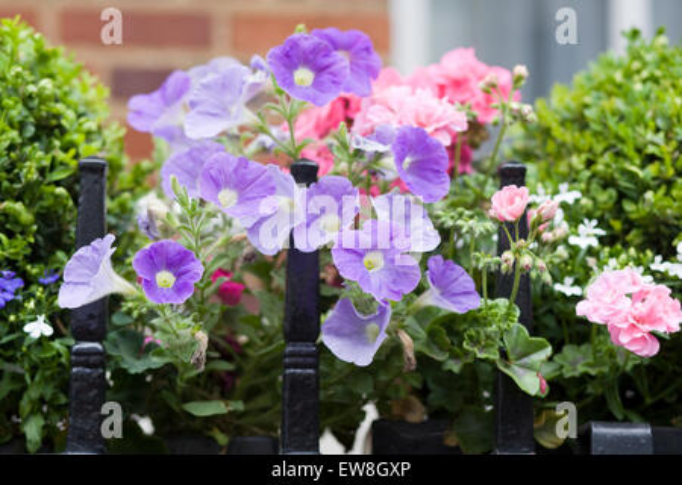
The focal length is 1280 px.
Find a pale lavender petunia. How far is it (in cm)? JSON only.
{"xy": [278, 214], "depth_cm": 89.4}
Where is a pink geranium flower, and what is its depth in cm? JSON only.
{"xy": [408, 109], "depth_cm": 97.0}
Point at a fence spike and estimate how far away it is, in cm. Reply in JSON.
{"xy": [300, 341], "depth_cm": 89.9}
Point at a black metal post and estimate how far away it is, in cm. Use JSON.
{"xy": [88, 325], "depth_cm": 90.0}
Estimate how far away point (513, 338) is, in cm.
90.5
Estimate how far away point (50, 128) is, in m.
1.003
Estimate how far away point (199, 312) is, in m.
0.923
